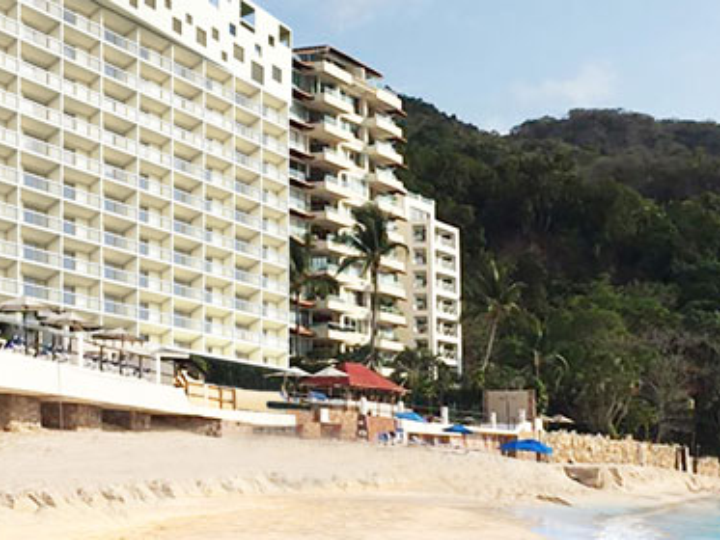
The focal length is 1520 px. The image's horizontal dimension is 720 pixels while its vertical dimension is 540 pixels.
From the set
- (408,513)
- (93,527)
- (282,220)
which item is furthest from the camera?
(282,220)

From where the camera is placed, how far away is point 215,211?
73.7 meters

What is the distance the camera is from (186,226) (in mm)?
71386

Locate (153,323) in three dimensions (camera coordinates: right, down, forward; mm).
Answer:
(-8981, 2317, 67130)

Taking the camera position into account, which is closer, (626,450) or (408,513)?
(408,513)

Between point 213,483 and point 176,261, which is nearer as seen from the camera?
point 213,483

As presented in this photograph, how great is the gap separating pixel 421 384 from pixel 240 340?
377 inches

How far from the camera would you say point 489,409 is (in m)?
71.9

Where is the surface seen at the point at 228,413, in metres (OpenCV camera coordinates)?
(-4.56, 5.01, 53.43)

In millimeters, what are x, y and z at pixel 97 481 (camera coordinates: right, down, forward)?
(-4393, 3549, 25897)

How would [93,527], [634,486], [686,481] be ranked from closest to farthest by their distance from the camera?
[93,527] → [634,486] → [686,481]

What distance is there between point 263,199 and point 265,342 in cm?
738

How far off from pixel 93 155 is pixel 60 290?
710cm

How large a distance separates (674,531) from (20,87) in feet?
125

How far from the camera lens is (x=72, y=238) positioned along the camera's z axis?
63763mm

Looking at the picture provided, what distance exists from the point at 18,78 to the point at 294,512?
133 ft

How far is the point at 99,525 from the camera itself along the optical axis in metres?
21.3

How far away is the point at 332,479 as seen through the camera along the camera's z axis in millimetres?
34790

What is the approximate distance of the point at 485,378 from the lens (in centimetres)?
7761

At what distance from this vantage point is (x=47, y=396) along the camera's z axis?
129ft

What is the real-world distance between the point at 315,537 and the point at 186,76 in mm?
53454

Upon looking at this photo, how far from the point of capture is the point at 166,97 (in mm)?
71134

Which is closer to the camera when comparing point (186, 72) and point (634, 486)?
point (634, 486)
